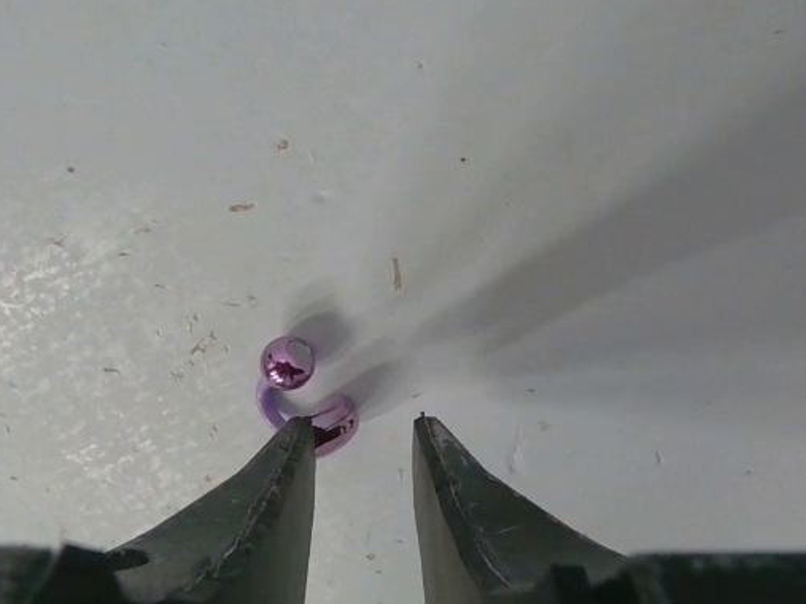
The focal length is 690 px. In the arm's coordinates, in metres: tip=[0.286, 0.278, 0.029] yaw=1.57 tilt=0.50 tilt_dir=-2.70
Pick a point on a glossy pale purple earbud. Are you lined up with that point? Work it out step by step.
Glossy pale purple earbud: pixel (286, 356)
Going straight down, the gripper lands at: (379, 391)
Offset right in the image ≈ -0.022 m
Offset up in the image ≈ 0.009 m
Image right, in the arm's axes = (cos(yaw), sin(yaw)) = (cos(1.57), sin(1.57)) = (0.001, 1.000)
Image up, in the arm's axes = (-sin(yaw), cos(yaw)) = (-1.000, 0.001)
Move = offset right * image right + offset up * image up = -0.022 * (0.001, 1.000) + 0.009 * (-1.000, 0.001) = (-0.009, -0.022) m
New position = tip + move = (0.286, 0.278) + (-0.009, -0.022) = (0.277, 0.256) m
Length of the move = sqrt((-0.009)^2 + (-0.022)^2) = 0.024 m
Lined up (within 0.02 m)? 0.024 >= 0.02, so no
